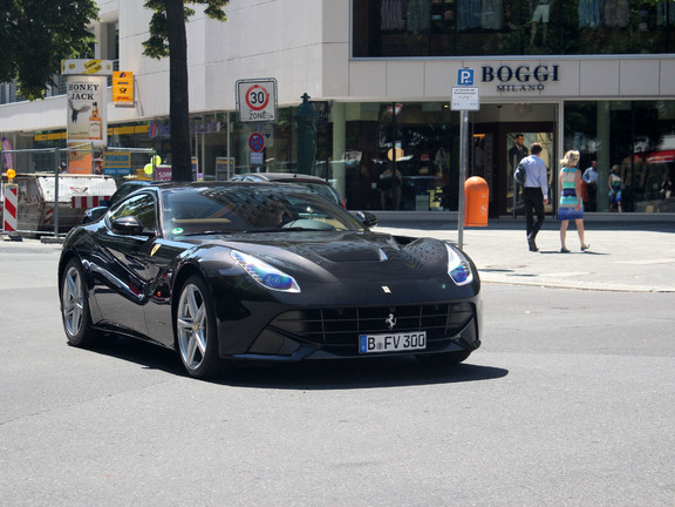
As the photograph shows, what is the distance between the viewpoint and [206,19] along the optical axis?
38.8 meters

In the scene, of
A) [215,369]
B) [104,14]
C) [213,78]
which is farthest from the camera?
[104,14]

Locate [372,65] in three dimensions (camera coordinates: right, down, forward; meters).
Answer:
(0.93, -5.08, 31.55)

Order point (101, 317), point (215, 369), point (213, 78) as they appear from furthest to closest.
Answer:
point (213, 78), point (101, 317), point (215, 369)

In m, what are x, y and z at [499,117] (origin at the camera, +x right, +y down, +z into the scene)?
(4.44, -3.71, 32.01)

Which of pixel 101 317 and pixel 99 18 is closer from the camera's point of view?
pixel 101 317

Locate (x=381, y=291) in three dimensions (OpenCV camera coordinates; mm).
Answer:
(273, 236, 7247)

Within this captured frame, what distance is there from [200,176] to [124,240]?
3046 cm

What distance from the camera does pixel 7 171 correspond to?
27344 millimetres

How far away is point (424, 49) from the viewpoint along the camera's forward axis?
103 feet

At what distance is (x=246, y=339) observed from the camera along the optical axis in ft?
23.7

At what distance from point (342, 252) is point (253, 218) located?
1139 mm

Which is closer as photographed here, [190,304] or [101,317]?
[190,304]

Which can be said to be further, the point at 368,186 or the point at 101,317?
the point at 368,186

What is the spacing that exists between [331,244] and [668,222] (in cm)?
2428

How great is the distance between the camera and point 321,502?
4.65 meters

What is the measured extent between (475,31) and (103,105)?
1468 cm

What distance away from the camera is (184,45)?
88.3 feet

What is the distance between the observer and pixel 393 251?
7794 mm

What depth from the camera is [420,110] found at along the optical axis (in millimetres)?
32005

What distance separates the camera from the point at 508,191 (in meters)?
32.3

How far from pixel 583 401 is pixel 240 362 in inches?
83.5

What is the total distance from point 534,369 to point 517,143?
2456 cm
